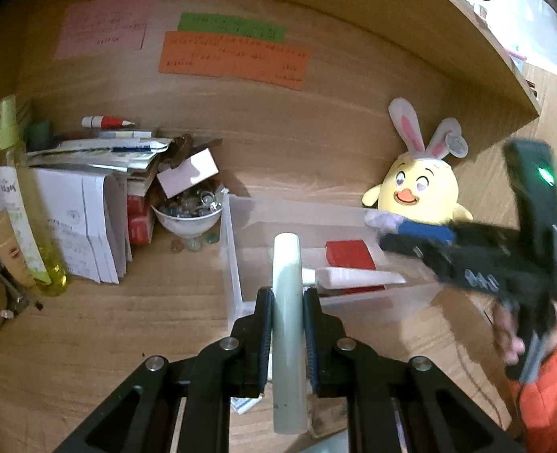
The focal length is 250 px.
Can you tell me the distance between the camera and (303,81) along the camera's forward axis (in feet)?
1.055

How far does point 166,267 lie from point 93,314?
11.1 cm

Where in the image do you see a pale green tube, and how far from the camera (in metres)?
(286, 256), 0.133 metres

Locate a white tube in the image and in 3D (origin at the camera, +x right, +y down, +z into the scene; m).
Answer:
(353, 278), at (0.086, 0.060, 0.270)

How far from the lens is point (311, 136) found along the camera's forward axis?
0.381 meters

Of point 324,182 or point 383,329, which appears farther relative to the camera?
point 324,182

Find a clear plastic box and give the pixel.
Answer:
(231,264)

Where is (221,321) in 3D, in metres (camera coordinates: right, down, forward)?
(-0.060, 0.098, 0.238)

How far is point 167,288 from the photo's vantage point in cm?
25.4

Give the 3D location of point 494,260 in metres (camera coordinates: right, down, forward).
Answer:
(0.130, 0.019, 0.105)

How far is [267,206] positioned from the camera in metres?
0.309

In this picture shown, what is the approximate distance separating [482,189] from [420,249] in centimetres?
33.3

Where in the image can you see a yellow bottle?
(21, 200)

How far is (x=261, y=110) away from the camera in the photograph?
0.334 meters

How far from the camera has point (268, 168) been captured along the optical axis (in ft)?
1.290

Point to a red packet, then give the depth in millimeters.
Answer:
[349, 252], 322 millimeters

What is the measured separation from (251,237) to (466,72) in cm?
45.7

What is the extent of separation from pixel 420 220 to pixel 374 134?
0.580ft

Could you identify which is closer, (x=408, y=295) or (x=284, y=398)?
(x=284, y=398)

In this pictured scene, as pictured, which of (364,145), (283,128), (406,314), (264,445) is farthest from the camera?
(364,145)

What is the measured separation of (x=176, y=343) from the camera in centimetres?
20.4

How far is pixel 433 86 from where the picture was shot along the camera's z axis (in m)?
0.363
